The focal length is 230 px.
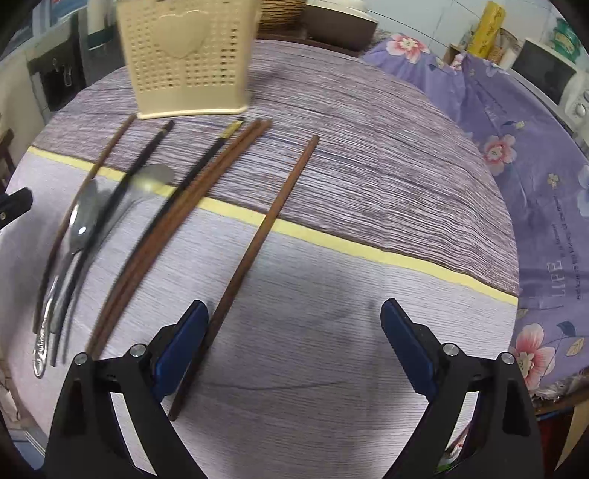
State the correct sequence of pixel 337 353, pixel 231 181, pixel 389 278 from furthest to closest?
pixel 231 181
pixel 389 278
pixel 337 353

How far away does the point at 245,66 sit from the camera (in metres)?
0.174

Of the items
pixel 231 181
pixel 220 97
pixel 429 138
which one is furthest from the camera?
pixel 429 138

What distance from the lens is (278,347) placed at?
0.380 feet

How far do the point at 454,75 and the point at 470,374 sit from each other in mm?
1035

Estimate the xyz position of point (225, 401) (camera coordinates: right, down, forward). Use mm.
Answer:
(-36, 85, 95)

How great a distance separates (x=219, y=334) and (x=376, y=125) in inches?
10.83

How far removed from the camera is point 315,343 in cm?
12.0

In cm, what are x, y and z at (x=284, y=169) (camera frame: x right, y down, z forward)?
(-0.8, -5.8, 18.4)

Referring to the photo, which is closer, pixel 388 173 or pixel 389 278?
pixel 389 278

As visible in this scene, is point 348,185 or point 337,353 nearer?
point 337,353

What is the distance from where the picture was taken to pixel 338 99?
271 millimetres

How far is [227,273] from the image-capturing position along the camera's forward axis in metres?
0.133

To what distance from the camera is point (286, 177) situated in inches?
7.06

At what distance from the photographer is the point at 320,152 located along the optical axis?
0.203 meters

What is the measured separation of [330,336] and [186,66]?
256 millimetres

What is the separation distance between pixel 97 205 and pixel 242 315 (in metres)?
0.151

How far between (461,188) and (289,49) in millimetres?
452

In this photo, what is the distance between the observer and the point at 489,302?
0.151m

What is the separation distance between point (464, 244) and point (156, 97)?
0.345 m

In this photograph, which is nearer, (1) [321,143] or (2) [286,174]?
(2) [286,174]

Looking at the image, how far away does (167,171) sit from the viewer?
0.162 metres

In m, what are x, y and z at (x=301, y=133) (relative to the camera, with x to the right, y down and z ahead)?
(0.007, -0.105, 0.214)
